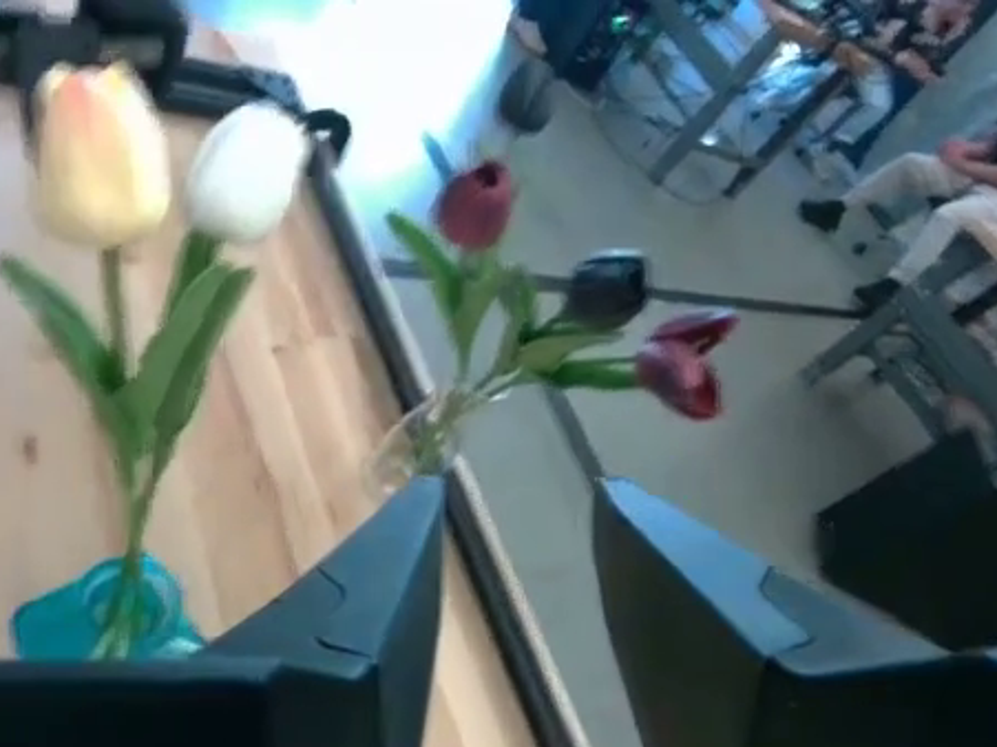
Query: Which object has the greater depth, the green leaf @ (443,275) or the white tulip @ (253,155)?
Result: The green leaf lies farther out.
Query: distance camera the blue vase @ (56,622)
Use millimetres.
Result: 322mm.
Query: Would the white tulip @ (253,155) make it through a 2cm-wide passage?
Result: No
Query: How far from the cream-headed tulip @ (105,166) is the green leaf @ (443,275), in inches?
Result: About 7.8in apart.
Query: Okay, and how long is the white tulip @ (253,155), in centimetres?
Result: 4.8cm or so.
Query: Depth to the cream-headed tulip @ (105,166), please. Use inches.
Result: Close to 7.4in.
